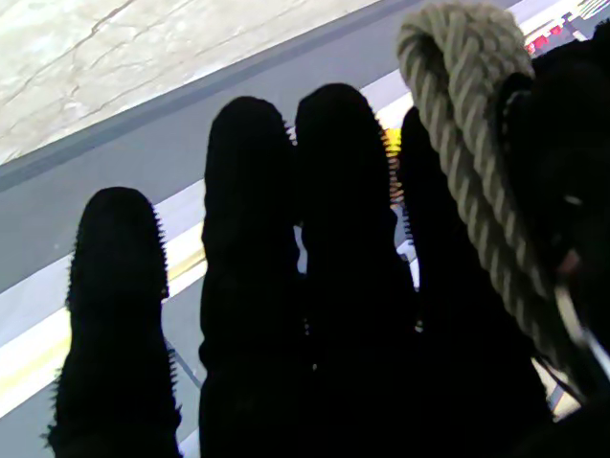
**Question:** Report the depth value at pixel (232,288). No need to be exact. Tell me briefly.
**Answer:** Looks like 104 mm.

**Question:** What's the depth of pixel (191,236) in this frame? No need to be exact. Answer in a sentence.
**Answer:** That's 437 mm.

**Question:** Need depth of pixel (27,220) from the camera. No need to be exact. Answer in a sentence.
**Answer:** Pixel (27,220) sits about 405 mm away.

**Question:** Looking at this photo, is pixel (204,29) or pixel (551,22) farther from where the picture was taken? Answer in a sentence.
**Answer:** Pixel (551,22) is deeper.

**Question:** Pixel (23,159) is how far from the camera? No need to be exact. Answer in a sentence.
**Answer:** That's 416 mm.

